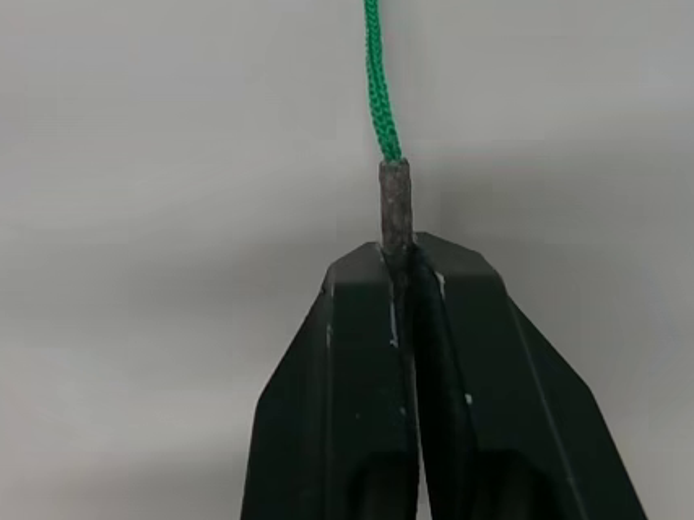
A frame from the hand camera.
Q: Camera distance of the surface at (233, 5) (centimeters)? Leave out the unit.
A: 10
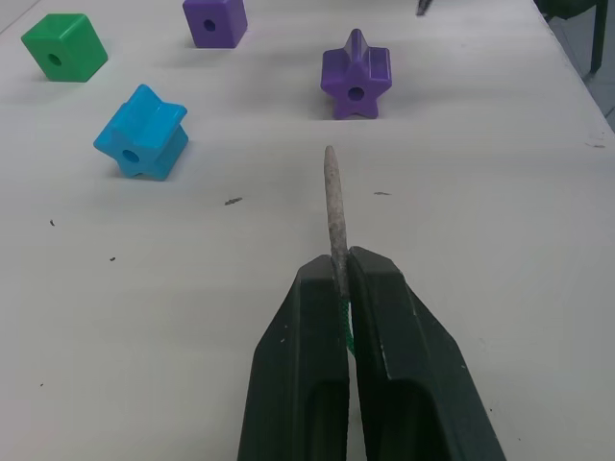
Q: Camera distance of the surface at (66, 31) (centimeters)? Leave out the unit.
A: 20
